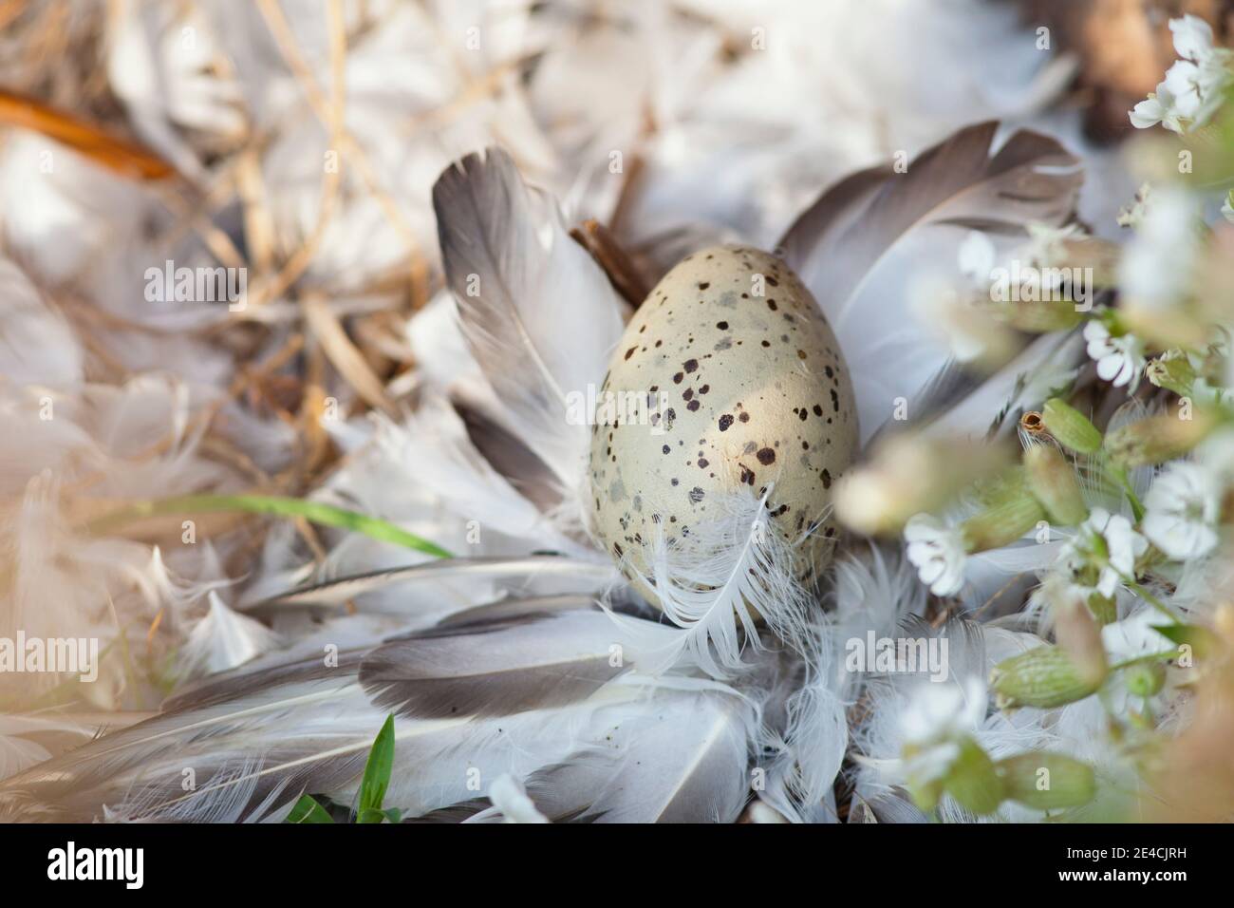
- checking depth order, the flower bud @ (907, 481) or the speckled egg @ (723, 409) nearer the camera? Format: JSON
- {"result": "flower bud"}
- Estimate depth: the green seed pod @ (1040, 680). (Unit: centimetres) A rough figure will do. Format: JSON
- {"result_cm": 20}
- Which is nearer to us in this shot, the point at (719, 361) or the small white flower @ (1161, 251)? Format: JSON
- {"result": "small white flower @ (1161, 251)"}
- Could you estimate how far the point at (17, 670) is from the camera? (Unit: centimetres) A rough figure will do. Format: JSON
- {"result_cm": 28}
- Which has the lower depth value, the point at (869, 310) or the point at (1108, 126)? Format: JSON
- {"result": "point at (869, 310)"}
